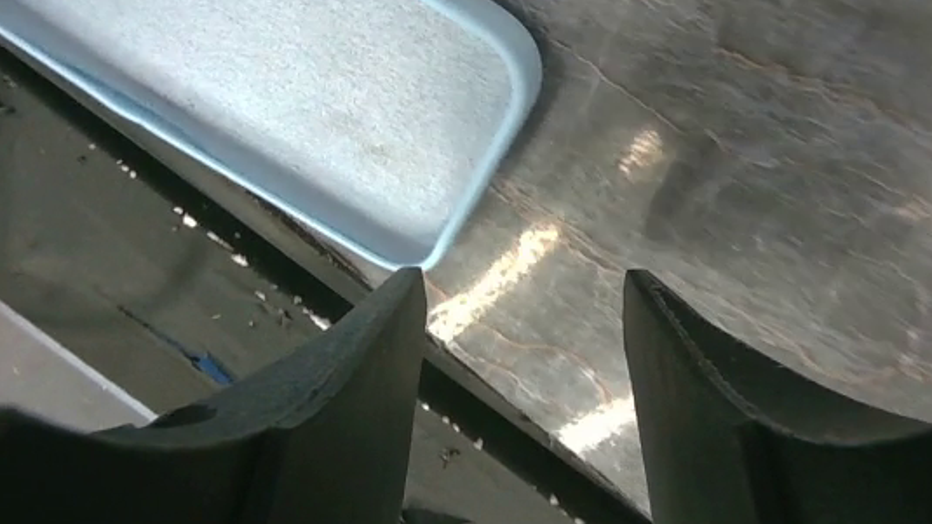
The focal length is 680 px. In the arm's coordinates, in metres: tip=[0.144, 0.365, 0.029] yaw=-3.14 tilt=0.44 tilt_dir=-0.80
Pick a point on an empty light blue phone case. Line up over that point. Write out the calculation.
Empty light blue phone case: pixel (243, 30)
Spot straight below the gripper: (551, 231)
Offset right in the picture ≈ -0.077 m
Offset up in the picture ≈ 0.043 m
Picture right, in the arm's axes = (cos(yaw), sin(yaw)) = (cos(-3.14), sin(-3.14)) = (-1.000, -0.002)
Picture up, in the arm's axes = (-sin(yaw), cos(yaw)) = (0.002, -1.000)
Move = offset right × picture right + offset up × picture up = -0.077 × (-1.000, -0.002) + 0.043 × (0.002, -1.000) = (0.077, -0.043) m
New position = tip + move = (0.144, 0.365) + (0.077, -0.043) = (0.221, 0.322) m
Distance to move = √(0.077² + (-0.043)²) = 0.088 m
Lined up to begin with (within 0.02 m)? 0.088 ≥ 0.02, so no
